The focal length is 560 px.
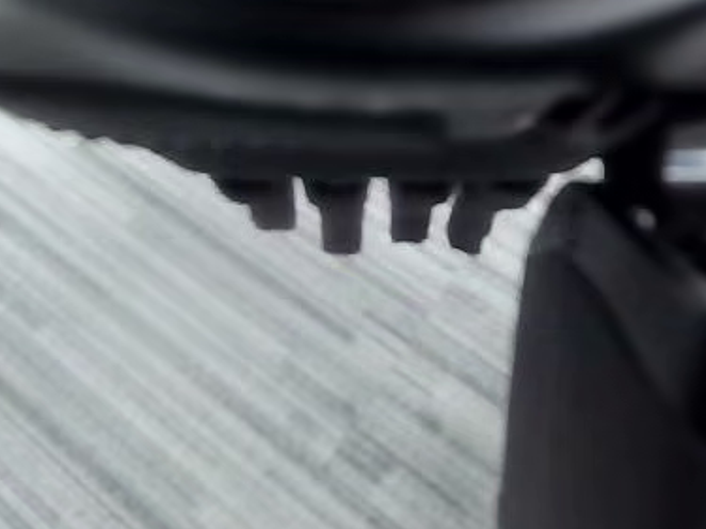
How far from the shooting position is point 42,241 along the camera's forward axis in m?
0.60

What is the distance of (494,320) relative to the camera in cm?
57.4

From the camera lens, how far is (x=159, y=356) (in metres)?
0.56

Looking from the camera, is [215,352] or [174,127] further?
[215,352]

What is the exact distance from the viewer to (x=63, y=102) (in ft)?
0.17

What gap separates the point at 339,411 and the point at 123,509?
0.21 m

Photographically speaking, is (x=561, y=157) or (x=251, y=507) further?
(x=251, y=507)

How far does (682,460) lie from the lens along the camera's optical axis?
3.9 cm

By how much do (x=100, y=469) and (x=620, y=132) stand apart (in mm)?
579

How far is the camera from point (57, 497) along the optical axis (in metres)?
0.52

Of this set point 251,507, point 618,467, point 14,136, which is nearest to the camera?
point 618,467

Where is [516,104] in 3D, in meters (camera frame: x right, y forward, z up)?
(0.015, 0.049, 0.014)

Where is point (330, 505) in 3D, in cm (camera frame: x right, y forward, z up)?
(-1.9, 51.9, -21.8)

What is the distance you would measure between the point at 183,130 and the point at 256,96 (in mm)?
10

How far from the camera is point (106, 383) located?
0.55 meters

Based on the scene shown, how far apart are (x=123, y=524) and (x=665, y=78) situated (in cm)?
57.8

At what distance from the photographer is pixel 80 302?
57.9 cm

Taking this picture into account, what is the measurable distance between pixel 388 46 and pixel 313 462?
20.71 inches

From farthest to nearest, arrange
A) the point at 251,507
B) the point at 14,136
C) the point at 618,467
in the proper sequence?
the point at 14,136
the point at 251,507
the point at 618,467

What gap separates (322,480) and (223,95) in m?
0.52

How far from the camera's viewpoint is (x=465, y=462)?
1.740 feet

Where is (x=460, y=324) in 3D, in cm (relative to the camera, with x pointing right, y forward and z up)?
(11.1, 57.2, -6.3)
